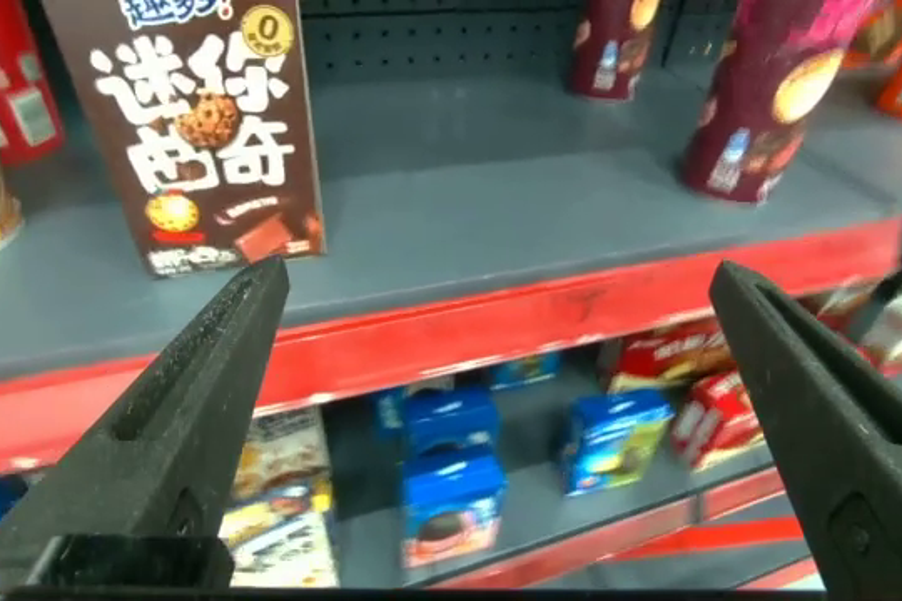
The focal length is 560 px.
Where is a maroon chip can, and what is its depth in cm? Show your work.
Location: (765, 116)
Edges: (722, 60), (811, 109)
Apparent span = √((811 - 722)² + (109 - 60)²) = 102 px
Actual span ≈ 6.1 cm
Distance = focal length × actual span / apparent span = 560 × 6.1 / 102 = 33.5 cm
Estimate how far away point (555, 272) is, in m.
0.322
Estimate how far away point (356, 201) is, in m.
0.354
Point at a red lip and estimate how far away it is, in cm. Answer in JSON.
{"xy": [473, 318], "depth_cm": 30.0}
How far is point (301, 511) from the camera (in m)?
0.465
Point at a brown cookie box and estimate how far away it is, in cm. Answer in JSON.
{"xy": [207, 124], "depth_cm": 24.1}
